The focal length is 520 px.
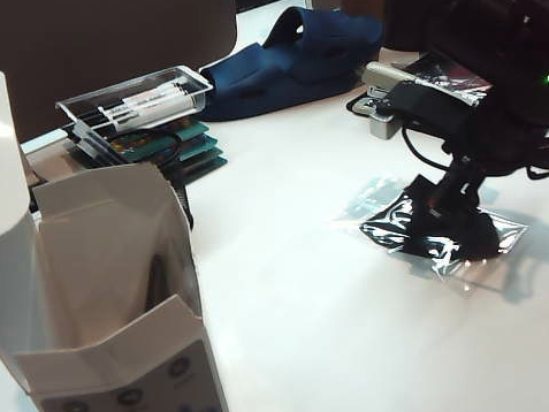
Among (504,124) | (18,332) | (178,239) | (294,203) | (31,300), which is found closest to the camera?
(18,332)

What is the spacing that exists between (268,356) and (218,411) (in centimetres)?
16.0

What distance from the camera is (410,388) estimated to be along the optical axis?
38.8 centimetres

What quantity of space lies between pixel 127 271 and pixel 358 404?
0.192 metres

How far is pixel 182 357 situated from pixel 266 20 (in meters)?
1.006

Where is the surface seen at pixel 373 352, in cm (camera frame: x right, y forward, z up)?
(7.8, 41.6, -11.6)

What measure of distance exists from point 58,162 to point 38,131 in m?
0.058

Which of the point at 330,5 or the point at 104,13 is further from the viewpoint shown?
the point at 330,5

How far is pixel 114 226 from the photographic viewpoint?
322 millimetres

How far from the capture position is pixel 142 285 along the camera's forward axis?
0.347m

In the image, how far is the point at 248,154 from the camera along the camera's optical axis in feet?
2.232

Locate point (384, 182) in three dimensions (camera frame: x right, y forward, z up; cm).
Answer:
(12.7, 60.8, 2.7)

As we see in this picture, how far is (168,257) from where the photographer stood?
1.066 ft

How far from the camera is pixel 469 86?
0.777m

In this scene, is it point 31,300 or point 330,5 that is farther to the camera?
point 330,5

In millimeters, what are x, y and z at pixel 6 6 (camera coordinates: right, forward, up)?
(-319, 614, 237)

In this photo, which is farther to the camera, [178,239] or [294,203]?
[294,203]

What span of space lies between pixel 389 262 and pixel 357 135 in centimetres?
25.1

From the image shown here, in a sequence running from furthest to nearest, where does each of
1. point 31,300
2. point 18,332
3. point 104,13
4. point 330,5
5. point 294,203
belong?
point 330,5 → point 104,13 → point 294,203 → point 31,300 → point 18,332

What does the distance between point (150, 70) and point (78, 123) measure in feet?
1.071

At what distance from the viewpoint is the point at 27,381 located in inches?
7.87

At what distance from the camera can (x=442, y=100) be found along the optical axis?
0.472 meters

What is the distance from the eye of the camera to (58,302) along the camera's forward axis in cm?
31.9
